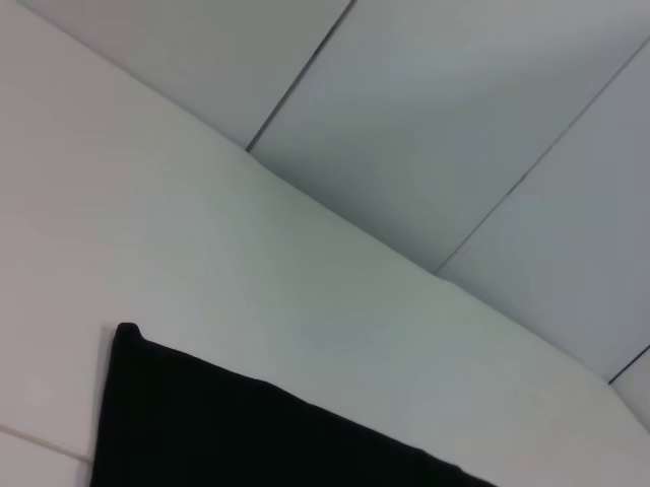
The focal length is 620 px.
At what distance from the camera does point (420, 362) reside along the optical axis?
2.038 ft

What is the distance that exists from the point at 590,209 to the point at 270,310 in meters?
0.61

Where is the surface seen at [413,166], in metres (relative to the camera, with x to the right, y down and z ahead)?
(0.135, -0.113, 0.869)

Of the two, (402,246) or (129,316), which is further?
(402,246)

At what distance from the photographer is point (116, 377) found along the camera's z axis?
1.085 ft

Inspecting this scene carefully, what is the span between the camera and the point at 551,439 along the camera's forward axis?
681 millimetres

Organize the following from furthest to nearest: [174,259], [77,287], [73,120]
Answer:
[73,120] > [174,259] > [77,287]

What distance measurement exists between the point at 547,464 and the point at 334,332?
0.26 meters

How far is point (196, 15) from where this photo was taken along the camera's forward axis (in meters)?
0.74

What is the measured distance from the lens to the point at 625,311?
3.287 feet

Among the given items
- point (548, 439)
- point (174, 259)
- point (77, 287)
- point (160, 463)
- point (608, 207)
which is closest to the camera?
point (160, 463)

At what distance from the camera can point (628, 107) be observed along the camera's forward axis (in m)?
0.86

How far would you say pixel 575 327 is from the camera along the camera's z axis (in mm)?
1010

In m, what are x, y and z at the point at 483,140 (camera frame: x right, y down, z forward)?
(0.231, -0.148, 0.861)

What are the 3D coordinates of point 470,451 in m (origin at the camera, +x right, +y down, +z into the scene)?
(0.131, 0.175, 0.532)

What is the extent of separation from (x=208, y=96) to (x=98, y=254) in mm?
417

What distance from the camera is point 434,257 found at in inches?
36.83

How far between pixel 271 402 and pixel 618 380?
0.85 meters

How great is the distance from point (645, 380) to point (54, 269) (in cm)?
96.7

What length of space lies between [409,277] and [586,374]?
15.97 inches

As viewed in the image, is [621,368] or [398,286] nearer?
[398,286]

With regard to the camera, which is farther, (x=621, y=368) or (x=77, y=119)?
(x=621, y=368)

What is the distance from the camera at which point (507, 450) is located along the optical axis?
0.58 meters
